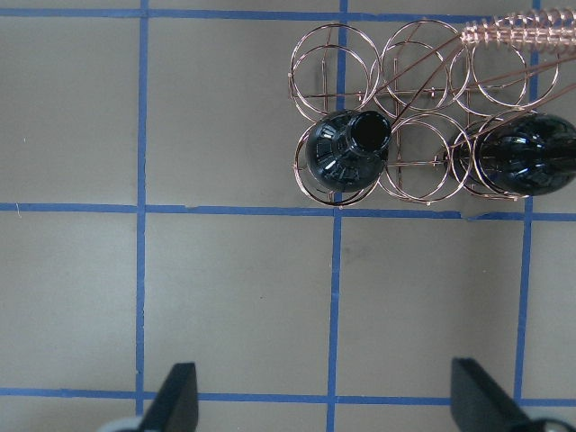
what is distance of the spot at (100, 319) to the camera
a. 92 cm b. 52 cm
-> b. 52 cm
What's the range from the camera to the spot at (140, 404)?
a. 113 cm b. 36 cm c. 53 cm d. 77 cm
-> c. 53 cm
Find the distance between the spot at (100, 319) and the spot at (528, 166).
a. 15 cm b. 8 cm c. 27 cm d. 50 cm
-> d. 50 cm
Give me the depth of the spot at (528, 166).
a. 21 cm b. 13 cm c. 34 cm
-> c. 34 cm
